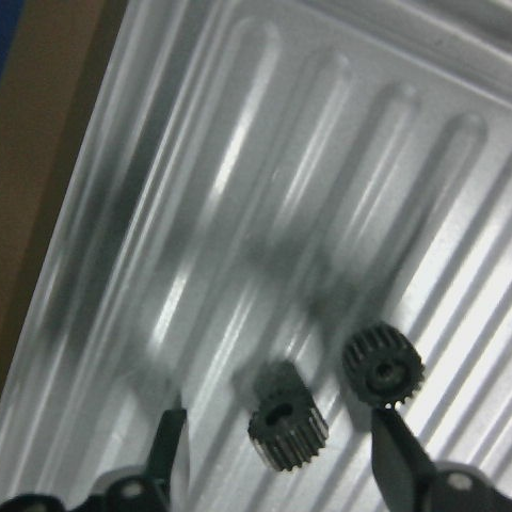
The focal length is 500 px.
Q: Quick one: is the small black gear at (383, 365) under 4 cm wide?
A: Yep
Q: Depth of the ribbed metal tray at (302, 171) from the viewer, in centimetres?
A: 13.6 cm
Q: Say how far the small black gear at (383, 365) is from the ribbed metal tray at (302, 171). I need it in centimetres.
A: 6.0 cm
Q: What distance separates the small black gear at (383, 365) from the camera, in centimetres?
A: 14.3 cm
